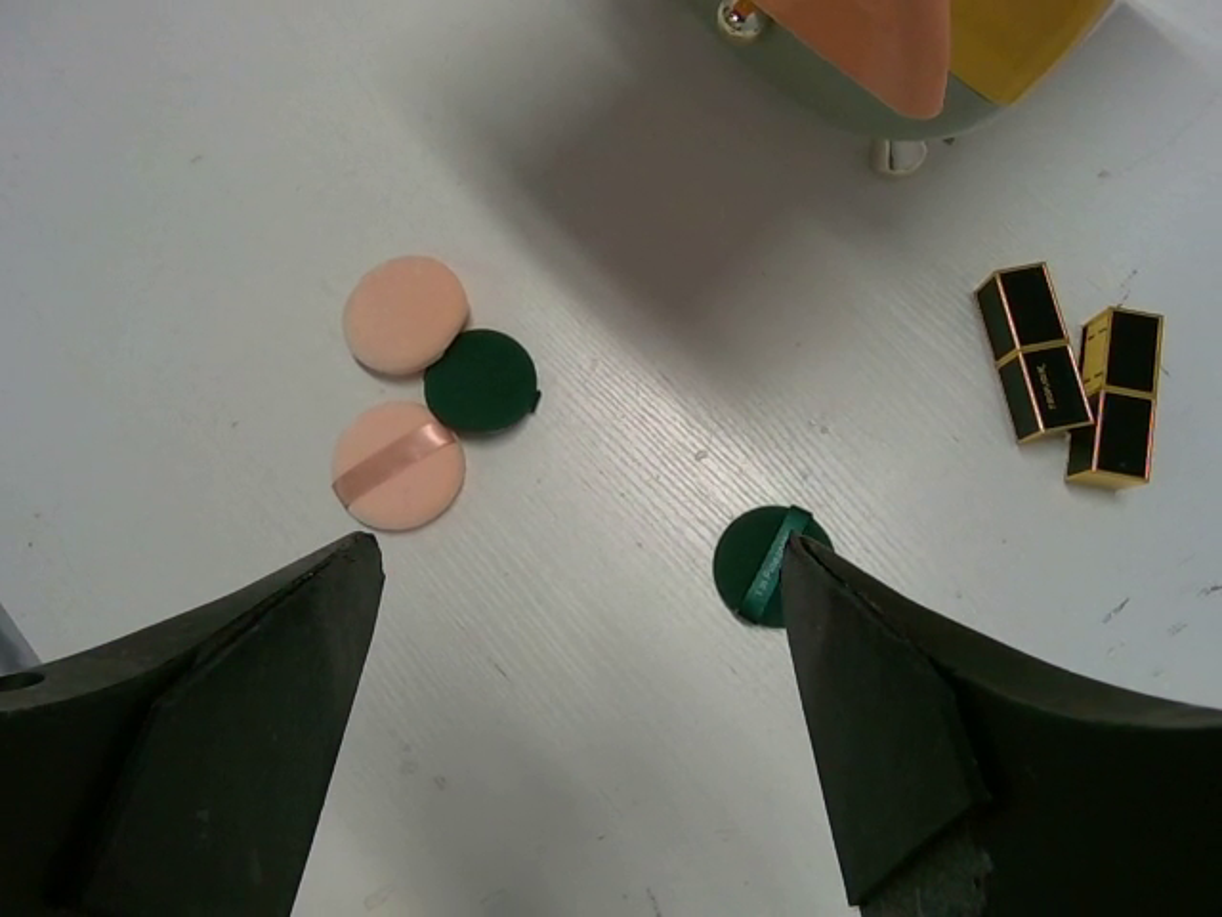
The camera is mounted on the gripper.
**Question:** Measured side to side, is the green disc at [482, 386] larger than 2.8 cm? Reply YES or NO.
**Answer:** YES

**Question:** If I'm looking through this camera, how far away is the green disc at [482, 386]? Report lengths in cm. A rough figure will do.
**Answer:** 34 cm

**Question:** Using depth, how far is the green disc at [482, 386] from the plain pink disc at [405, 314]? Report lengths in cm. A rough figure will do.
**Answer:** 5 cm

